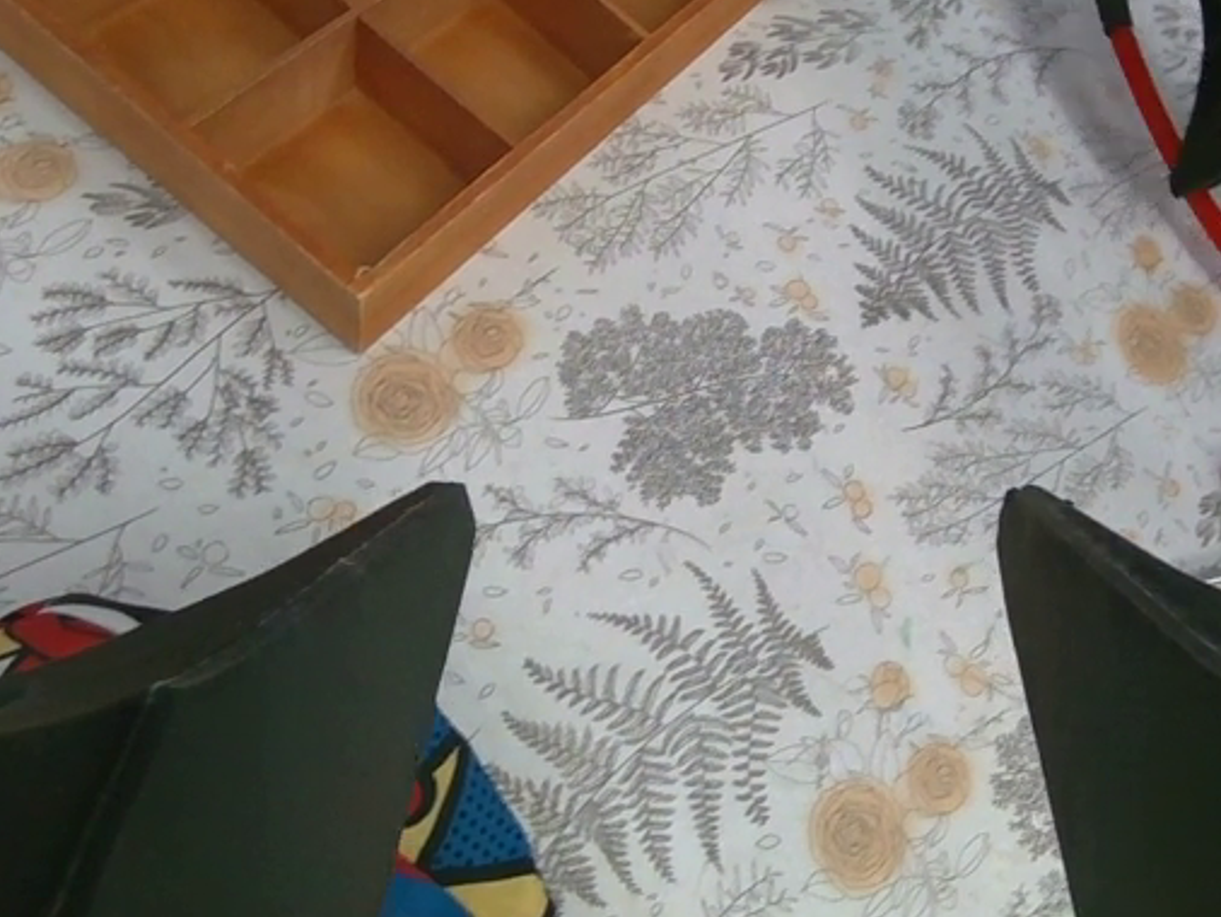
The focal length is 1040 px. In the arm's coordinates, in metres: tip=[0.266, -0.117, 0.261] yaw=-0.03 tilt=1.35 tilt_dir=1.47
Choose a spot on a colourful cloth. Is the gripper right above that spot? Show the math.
Colourful cloth: at (462, 886)
Spot straight below the gripper: (516, 725)
Error right in the image ≈ -0.016 m
Error up in the image ≈ -0.052 m
Image right, in the arm's axes = (cos(yaw), sin(yaw)) = (cos(-0.03), sin(-0.03)) = (1.000, -0.030)
Image up, in the arm's axes = (-sin(yaw), cos(yaw)) = (0.030, 1.000)
Move = error right × image right + error up × image up = -0.016 × (1.000, -0.030) + (-0.052) × (0.030, 1.000) = (-0.018, -0.052) m
Target = tip + move = (0.266, -0.117) + (-0.018, -0.052) = (0.248, -0.169) m
Length of the move = √((-0.018)² + (-0.052)²) = 0.055 m
Lined up (within 0.02 m)? 0.055 ≥ 0.02, so no
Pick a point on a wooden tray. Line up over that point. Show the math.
Wooden tray: at (355, 44)
Spot straight below the gripper: (516, 725)
Error right in the image ≈ -0.095 m
Error up in the image ≈ 0.250 m
Image right, in the arm's axes = (cos(yaw), sin(yaw)) = (cos(-0.03), sin(-0.03)) = (1.000, -0.030)
Image up, in the arm's axes = (-sin(yaw), cos(yaw)) = (0.030, 1.000)
Move = error right × image right + error up × image up = -0.095 × (1.000, -0.030) + 0.250 × (0.030, 1.000) = (-0.087, 0.253) m
Target = tip + move = (0.266, -0.117) + (-0.087, 0.253) = (0.179, 0.136) m
Length of the move = √((-0.087)² + 0.253²) = 0.268 m
Lined up already (within 0.02 m)? 0.268 ≥ 0.02, so no
